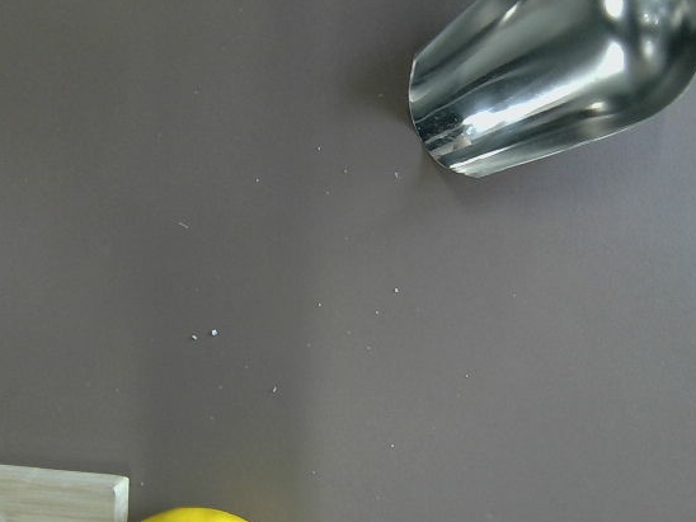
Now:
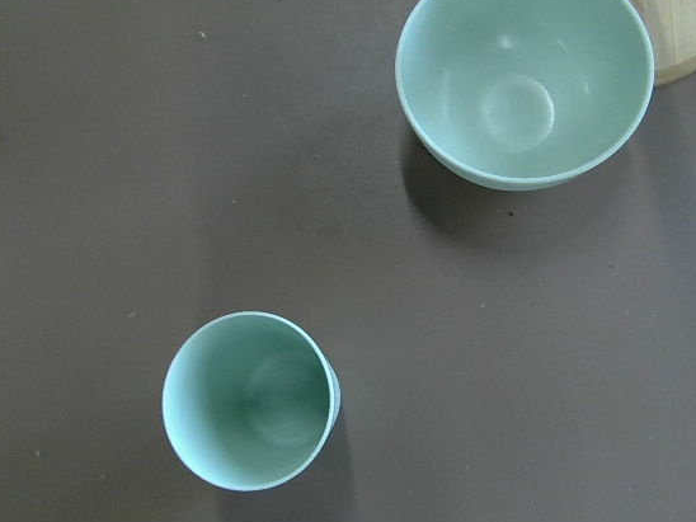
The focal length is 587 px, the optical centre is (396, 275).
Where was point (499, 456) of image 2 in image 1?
[45, 72]
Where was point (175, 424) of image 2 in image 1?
out of view
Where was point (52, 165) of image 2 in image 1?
out of view
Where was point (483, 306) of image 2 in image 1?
out of view
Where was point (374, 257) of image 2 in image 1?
out of view
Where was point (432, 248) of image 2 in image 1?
out of view
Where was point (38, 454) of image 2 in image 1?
out of view
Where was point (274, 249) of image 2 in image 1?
out of view
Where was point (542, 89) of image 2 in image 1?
out of view
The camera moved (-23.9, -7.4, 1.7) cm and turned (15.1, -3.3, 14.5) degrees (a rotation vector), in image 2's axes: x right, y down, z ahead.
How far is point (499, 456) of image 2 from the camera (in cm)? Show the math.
Same point in image 1: (45, 72)
Lens distortion: small
With the camera's turn undone = (45, 72) rotated by (-15.1, 3.3, -14.5) degrees = (82, 319)
Disparity in x = 82 - 499 = -417 px
Pixels from centre = 82 - 396 = -314 px
Depth = (focal length × move right - pixels from centre × move ahead) / disparity = (587 × (-23.9) - (-314) × 1.7) / (-417) = (-14029.3 - (-533.8)) / (-417) = -13495.5 / (-417) = 32.4 cm
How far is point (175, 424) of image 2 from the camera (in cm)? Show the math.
Same point in image 1: out of view, so can't triangulate
Depth ≈ 26.0 cm
